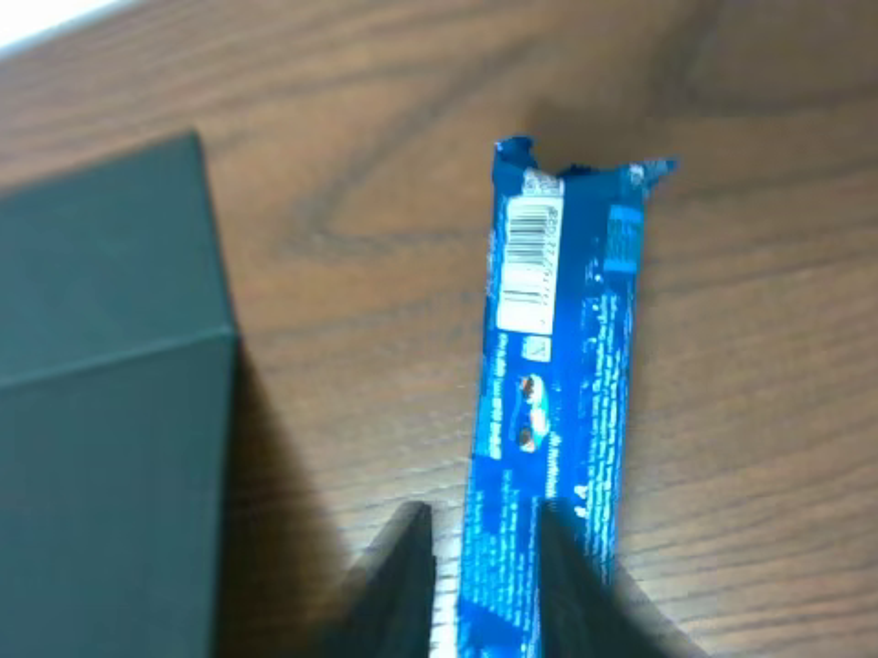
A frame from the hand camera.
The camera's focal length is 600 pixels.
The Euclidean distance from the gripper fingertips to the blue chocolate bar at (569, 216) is 8.9 centimetres.
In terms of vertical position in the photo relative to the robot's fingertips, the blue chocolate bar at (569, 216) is further up.
